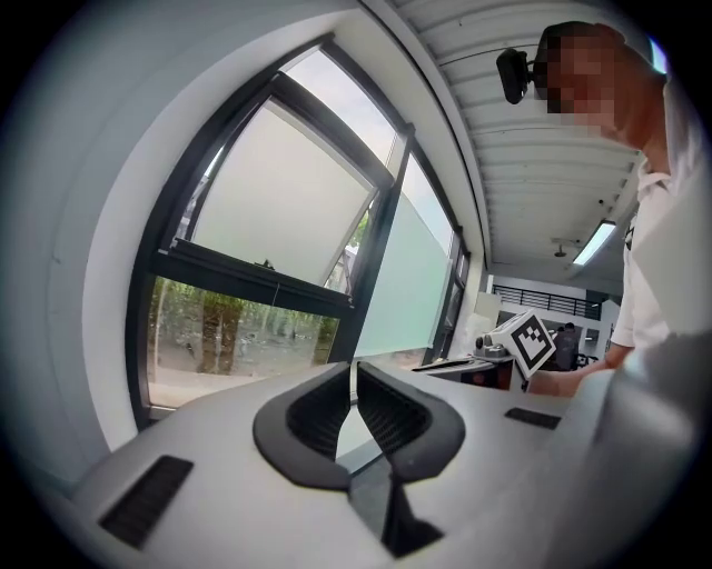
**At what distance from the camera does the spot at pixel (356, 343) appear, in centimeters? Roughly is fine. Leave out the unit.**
90

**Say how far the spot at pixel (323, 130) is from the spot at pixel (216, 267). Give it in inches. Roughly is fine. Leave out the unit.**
30

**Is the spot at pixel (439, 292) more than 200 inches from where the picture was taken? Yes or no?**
no

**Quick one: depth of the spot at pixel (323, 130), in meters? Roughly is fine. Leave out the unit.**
0.63

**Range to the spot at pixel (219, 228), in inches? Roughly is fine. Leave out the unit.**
25

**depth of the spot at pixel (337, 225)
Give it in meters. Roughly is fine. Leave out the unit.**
1.01

